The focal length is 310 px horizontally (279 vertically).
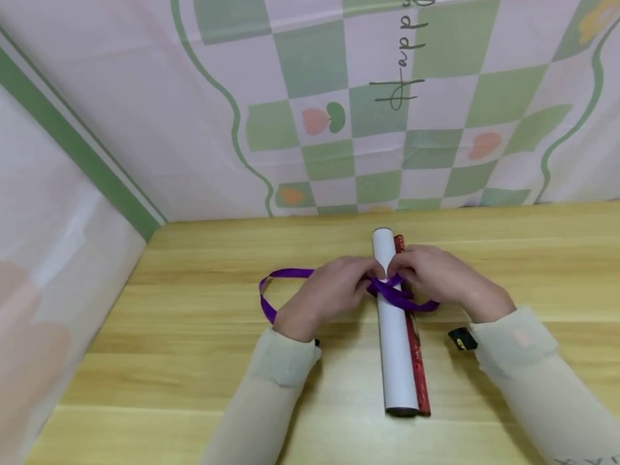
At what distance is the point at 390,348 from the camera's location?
420 millimetres

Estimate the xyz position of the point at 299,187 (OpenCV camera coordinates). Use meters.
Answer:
(-0.019, -0.097, 0.595)

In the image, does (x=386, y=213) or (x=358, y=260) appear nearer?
(x=358, y=260)

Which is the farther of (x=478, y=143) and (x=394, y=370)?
(x=478, y=143)

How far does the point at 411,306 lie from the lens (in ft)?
1.525

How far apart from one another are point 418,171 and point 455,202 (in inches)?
5.50

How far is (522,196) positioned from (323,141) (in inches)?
16.24

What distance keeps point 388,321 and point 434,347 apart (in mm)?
81

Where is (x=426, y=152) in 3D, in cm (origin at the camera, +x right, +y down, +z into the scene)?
(19.3, -14.8, 50.8)

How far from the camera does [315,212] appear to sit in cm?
67.2

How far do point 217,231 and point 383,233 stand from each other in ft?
1.207

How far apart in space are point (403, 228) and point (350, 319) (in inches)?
9.32

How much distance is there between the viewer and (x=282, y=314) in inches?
14.95

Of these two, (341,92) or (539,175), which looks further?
(539,175)

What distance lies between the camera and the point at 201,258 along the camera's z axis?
0.642 meters

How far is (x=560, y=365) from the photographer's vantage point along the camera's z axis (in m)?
0.300

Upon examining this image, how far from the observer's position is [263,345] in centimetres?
35.8

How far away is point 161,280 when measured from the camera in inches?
23.78

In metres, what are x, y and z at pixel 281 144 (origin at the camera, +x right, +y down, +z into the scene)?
(-0.046, -0.158, 0.500)

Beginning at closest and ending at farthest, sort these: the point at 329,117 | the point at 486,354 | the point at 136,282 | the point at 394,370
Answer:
1. the point at 486,354
2. the point at 394,370
3. the point at 329,117
4. the point at 136,282

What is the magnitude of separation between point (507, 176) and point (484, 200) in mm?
72

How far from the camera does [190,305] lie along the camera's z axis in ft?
1.834

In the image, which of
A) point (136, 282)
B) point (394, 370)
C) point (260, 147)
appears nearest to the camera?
point (394, 370)
